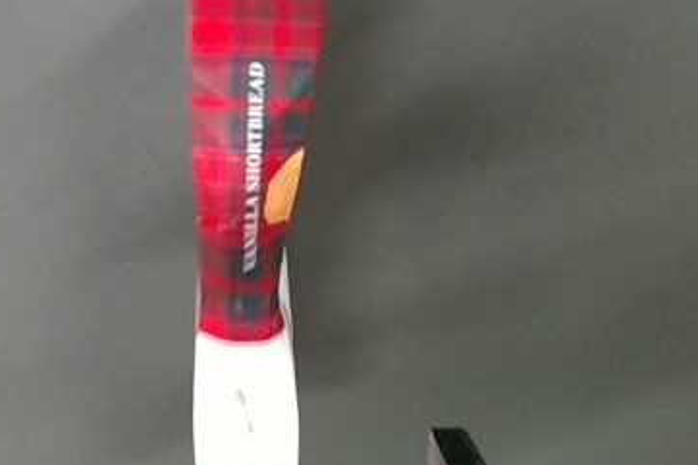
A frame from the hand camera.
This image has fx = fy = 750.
sideways offset the box @ x=249, y=228 vs gripper
(Unit: m)
0.009 m right
What distance along the pointing axis separates the jaws from the box @ x=249, y=228? (Unit: m)
0.090 m
In the wrist-mounted camera's frame, is an up or a down shift needed to point at the box @ x=249, y=228?
up
